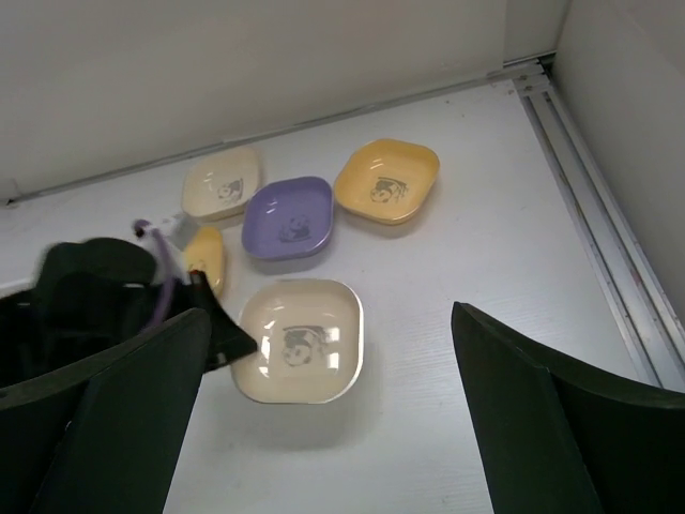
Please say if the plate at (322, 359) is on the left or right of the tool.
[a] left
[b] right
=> [a]
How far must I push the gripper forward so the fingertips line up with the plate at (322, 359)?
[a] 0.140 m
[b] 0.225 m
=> [a]
